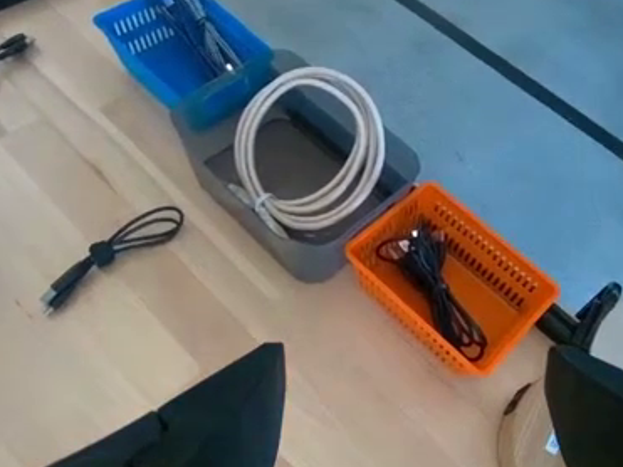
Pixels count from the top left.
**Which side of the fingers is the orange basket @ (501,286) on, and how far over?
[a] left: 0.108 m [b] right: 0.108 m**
[b]

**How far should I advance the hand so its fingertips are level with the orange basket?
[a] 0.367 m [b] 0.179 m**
[a]

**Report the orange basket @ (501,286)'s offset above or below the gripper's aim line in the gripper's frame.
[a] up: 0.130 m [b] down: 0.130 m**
[b]

